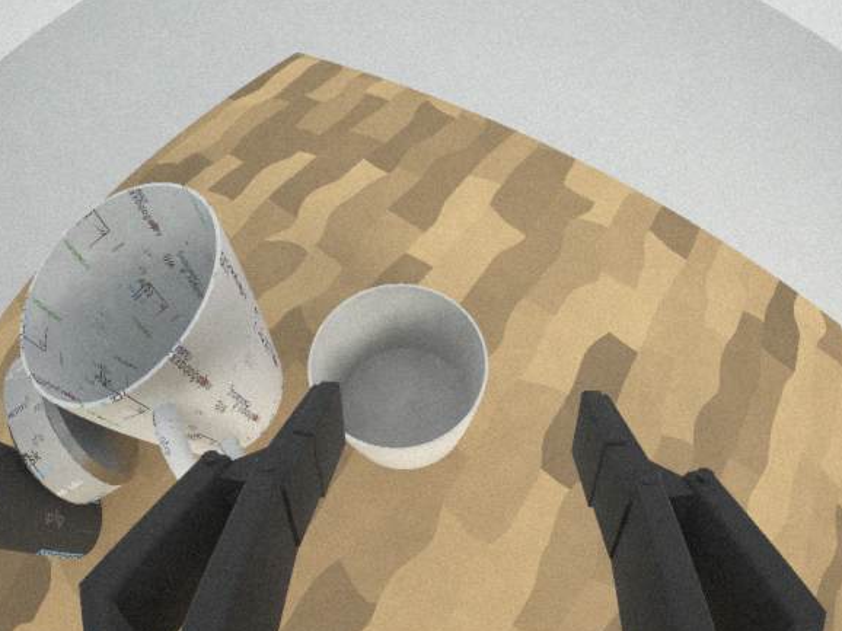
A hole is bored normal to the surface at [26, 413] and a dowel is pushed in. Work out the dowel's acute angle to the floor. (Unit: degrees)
73
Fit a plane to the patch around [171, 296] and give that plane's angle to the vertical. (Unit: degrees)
6
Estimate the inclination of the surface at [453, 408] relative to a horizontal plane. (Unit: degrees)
0
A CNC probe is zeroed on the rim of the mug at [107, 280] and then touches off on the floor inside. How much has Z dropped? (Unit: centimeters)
10.4
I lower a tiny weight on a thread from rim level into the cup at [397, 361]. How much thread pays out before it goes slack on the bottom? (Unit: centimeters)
5.8
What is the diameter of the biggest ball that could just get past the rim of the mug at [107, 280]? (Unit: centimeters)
9.5
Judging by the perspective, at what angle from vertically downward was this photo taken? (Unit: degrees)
29
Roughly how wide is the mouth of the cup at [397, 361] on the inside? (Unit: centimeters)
7.0
